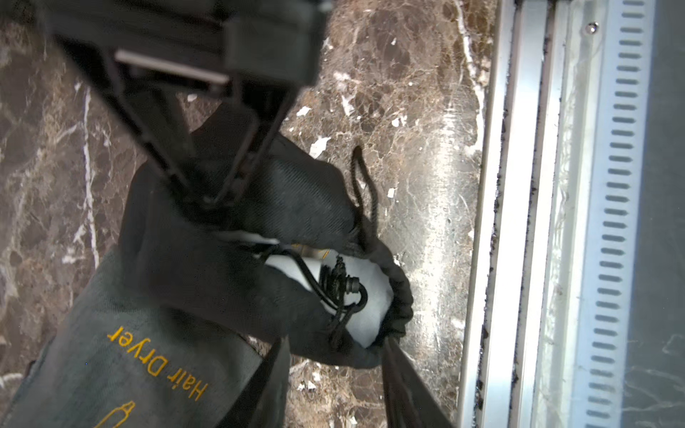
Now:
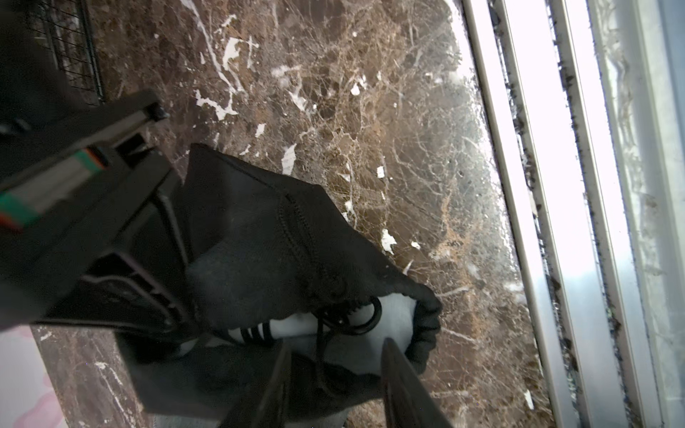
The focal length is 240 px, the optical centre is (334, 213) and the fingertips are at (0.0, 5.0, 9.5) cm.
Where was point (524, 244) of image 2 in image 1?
[474, 293]
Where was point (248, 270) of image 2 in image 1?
[308, 193]
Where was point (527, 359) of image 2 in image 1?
[449, 387]
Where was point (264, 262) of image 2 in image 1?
[321, 195]
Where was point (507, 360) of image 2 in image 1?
[434, 384]
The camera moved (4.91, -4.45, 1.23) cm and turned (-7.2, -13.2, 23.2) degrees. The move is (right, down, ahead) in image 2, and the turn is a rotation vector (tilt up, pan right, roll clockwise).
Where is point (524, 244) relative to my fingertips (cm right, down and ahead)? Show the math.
In image 1: (474, 293)
Lens distortion: small, but non-square pixels can throw off triangulation
Depth by eye: about 17.6 cm
Right of the camera: about 14.0 cm
Down from the camera: about 2.1 cm
From the fingertips = (right, down, depth) - fingertips = (14.0, 2.1, 17.6) - (0.0, 5.0, 9.5) = (14.0, -2.9, 8.1) cm
Between the fingers? no
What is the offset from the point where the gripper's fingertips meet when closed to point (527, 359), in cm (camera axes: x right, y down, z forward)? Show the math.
In image 1: (449, 387)
Lens distortion: small
Without the rotation = (449, 387) rotated by (7.2, 13.2, -23.2) degrees = (578, 297)
Parallax in y = 297 - 359 = -62 px
Pixels from centre = 297 - 213 = 84 px
Depth = (focal length * move down - pixels from centre * move ahead) / parallax = (240 * (-4.45) - 84 * 1.23) / (-62) = (-1068 - 103.32) / (-62) = -1171.32 / (-62) = 18.9 cm
Right of the camera: about 15.2 cm
Down from the camera: about 10.8 cm
From the fingertips = (right, down, depth) - fingertips = (15.2, 10.8, 18.9) - (0.0, 5.0, 9.5) = (15.2, 5.8, 9.4) cm
Between the fingers? no
